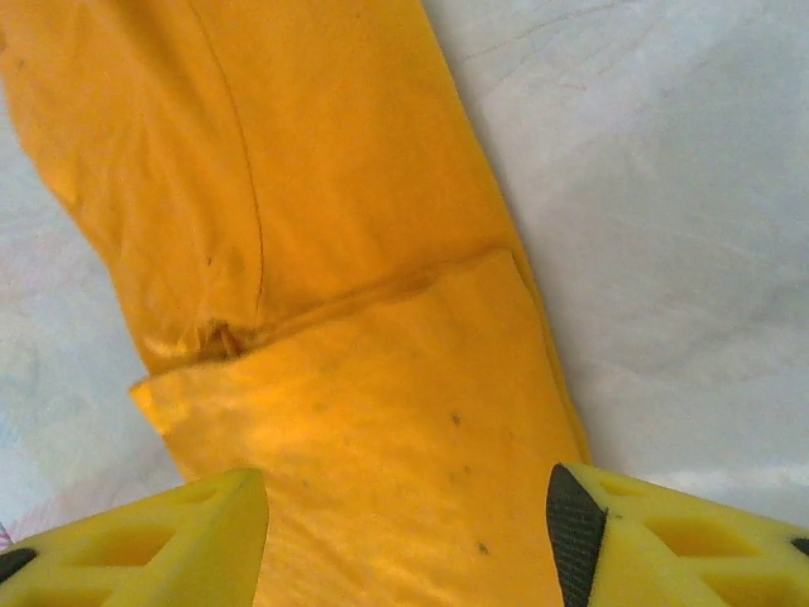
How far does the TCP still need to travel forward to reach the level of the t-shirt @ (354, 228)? Estimated 100 mm.
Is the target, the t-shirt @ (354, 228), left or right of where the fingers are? Left, that's it.
